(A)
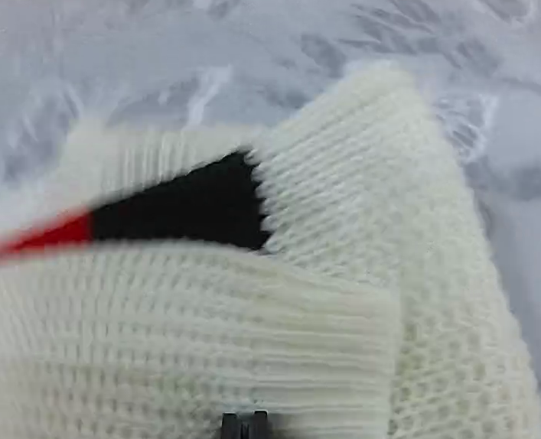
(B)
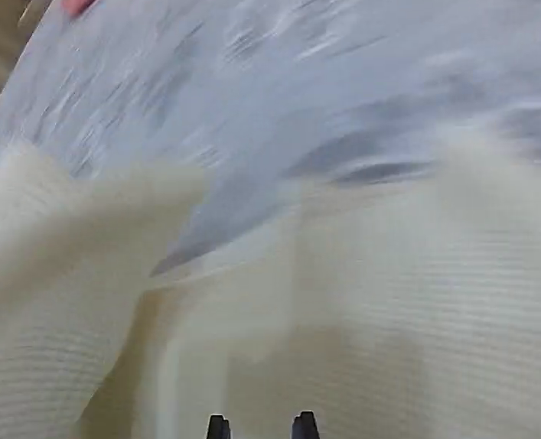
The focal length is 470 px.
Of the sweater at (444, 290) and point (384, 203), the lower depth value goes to the sweater at (444, 290).
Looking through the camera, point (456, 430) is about 14.9 centimeters away.
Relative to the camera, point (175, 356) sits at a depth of 24.7 centimeters.
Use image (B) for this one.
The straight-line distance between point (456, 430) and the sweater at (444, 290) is 5.8 centimeters.
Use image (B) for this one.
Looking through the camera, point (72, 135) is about 52.2 centimeters away.
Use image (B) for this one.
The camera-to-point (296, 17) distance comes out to 35.3 centimeters.
